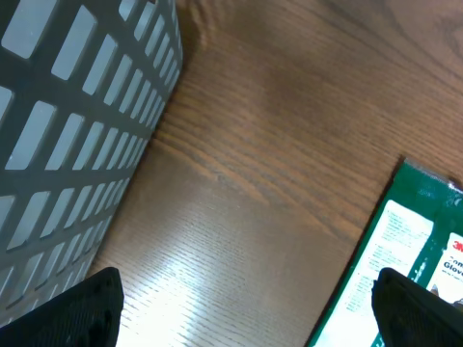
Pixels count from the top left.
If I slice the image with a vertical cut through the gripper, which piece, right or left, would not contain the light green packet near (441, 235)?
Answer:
Left
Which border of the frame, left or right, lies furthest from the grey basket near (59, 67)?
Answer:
Right
